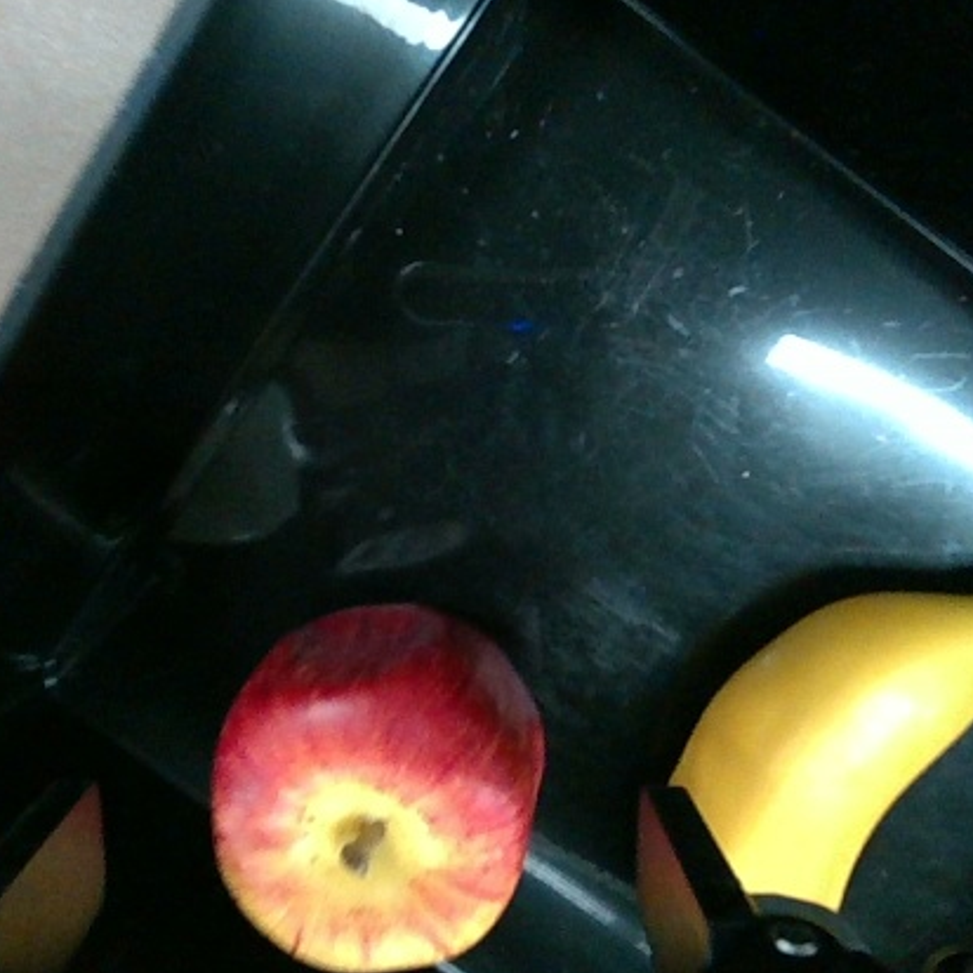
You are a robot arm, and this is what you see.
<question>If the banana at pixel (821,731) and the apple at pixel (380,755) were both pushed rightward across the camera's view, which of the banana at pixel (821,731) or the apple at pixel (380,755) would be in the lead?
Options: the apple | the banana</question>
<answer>the banana</answer>
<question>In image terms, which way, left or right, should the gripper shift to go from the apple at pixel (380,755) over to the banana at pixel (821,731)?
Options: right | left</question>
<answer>right</answer>
